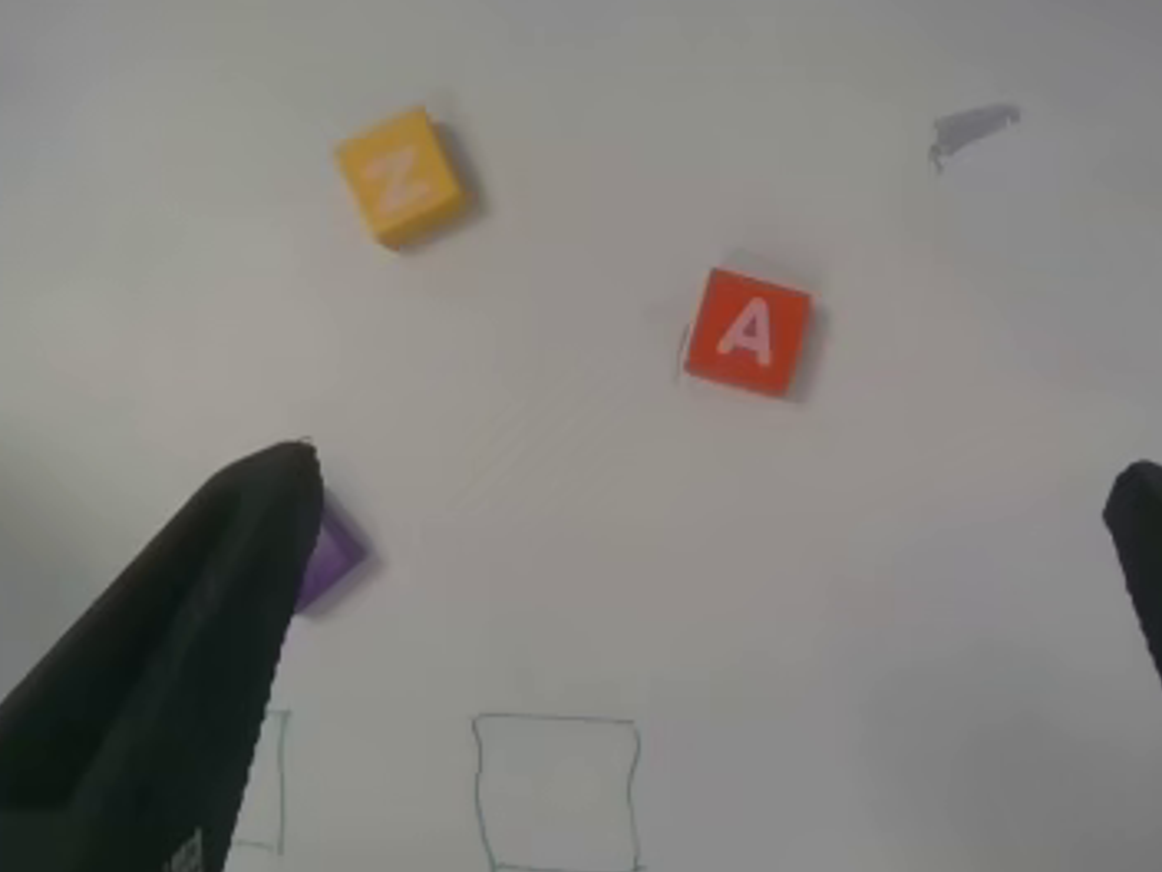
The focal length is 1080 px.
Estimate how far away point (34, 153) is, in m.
0.337
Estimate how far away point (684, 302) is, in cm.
32.3
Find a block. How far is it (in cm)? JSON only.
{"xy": [397, 170], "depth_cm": 31.2}
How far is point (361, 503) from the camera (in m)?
0.330
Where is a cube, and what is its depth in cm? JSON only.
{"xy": [757, 312], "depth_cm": 30.6}
